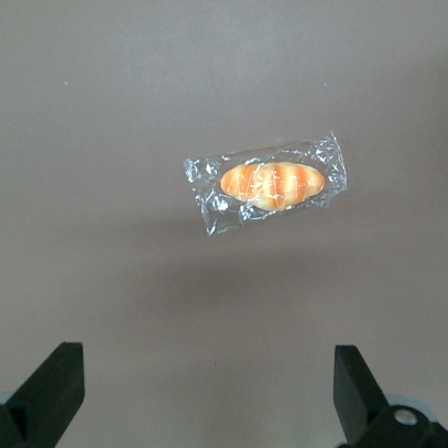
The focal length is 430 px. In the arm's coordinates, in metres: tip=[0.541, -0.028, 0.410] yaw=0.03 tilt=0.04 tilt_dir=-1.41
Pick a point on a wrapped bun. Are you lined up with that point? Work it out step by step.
Wrapped bun: at (272, 183)
Spot straight below the gripper: (224, 171)
Gap right in the picture: about 0.060 m
Gap up in the picture: about -0.013 m
Picture right, in the arm's axes = (cos(yaw), sin(yaw)) = (cos(0.03), sin(0.03)) = (1.000, 0.030)
Picture up, in the arm's axes = (-sin(yaw), cos(yaw)) = (-0.030, 1.000)
Move = gap right * picture right + gap up * picture up = 0.060 * (1.000, 0.030) + (-0.013) * (-0.030, 1.000) = (0.060, -0.011) m
Target = tip + move = (0.541, -0.028) + (0.060, -0.011) = (0.601, -0.039) m
Distance to move = sqrt(0.060^2 + (-0.011)^2) = 0.061 m
Lined up (within 0.02 m)? 0.061 >= 0.02, so no
